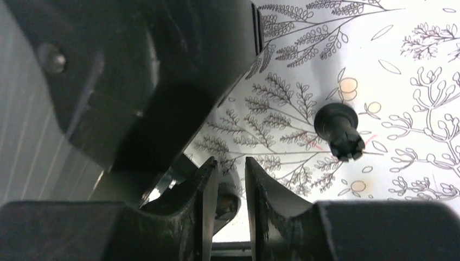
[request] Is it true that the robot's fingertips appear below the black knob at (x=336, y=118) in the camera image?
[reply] yep
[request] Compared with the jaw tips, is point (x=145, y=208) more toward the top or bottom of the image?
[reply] bottom
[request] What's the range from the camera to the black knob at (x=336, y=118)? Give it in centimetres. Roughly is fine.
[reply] approximately 13 centimetres
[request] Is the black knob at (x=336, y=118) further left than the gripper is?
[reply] nope
